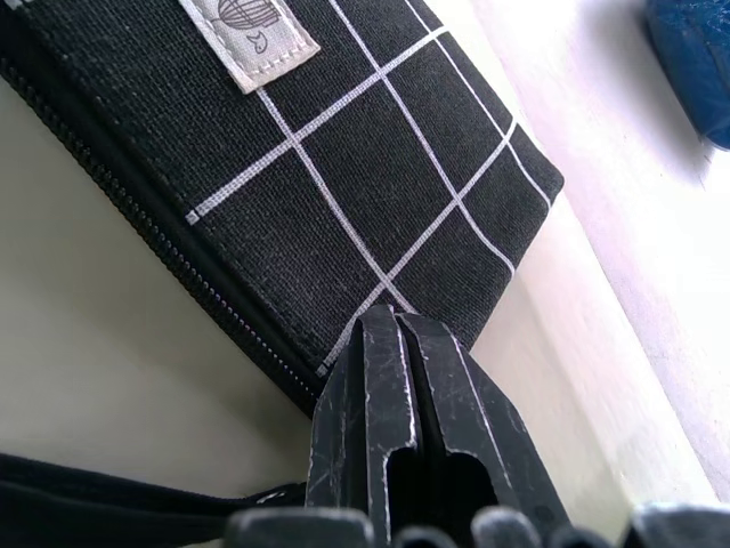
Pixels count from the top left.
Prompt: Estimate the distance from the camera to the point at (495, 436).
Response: 6.1 centimetres

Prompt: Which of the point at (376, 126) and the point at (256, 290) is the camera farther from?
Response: the point at (376, 126)

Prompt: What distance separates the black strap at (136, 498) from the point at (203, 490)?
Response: 1.1 centimetres

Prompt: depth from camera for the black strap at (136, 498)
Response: 7.6 centimetres

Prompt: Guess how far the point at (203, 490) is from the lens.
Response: 8.2 centimetres

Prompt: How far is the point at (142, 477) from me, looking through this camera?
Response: 7.8 centimetres

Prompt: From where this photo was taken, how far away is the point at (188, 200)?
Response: 8.2 centimetres

